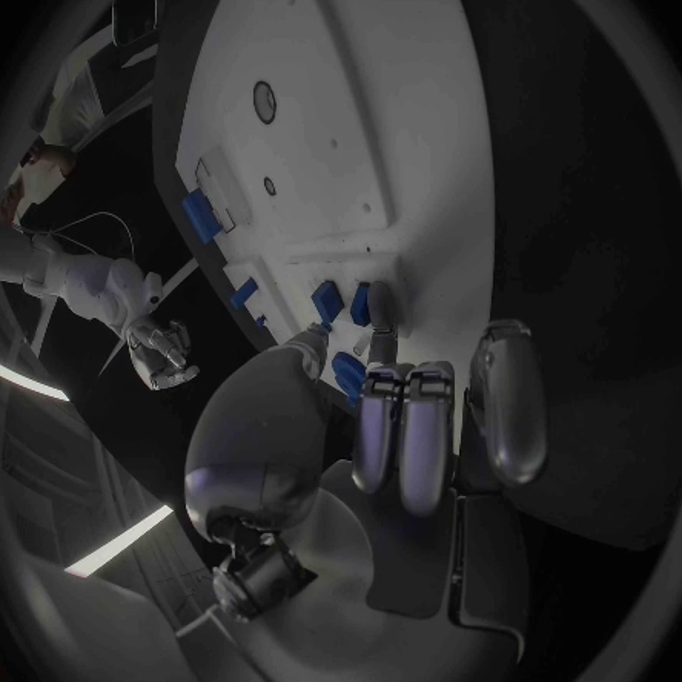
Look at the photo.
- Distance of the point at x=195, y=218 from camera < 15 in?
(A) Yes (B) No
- A
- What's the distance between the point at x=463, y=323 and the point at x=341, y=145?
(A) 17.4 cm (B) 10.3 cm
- B
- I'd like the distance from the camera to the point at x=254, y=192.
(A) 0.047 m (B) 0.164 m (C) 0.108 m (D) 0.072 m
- B
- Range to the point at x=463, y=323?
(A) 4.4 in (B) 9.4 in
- A
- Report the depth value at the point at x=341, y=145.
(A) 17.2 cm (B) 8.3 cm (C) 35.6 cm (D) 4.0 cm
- B
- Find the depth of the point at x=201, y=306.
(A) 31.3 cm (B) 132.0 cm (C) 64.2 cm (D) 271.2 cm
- B
